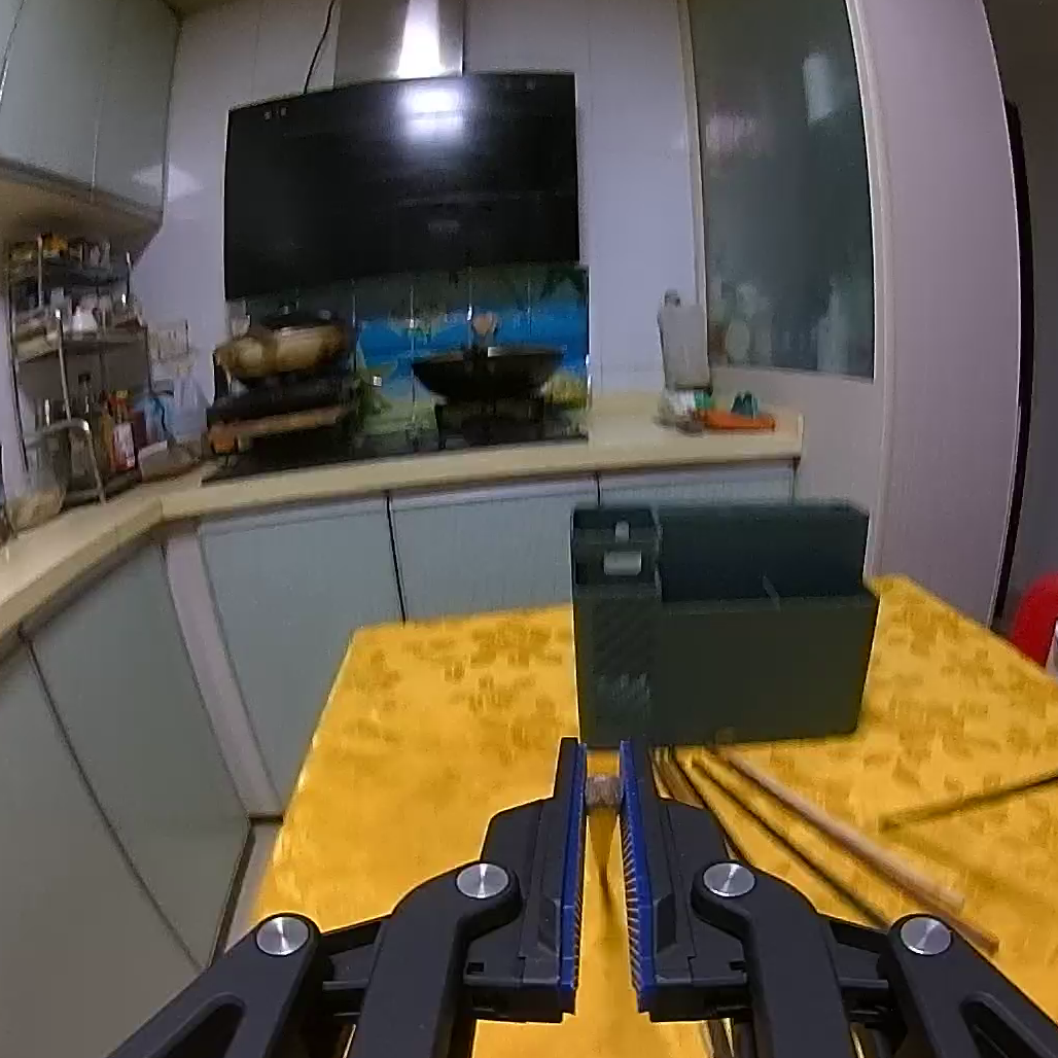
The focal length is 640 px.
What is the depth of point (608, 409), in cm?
157.8
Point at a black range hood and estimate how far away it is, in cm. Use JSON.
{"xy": [402, 184], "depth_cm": 116.7}
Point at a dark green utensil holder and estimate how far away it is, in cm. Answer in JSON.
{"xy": [730, 632], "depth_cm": 40.8}
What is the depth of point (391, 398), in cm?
148.0
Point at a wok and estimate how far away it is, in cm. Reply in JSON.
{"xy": [488, 369], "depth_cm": 111.9}
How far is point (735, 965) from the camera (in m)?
0.064
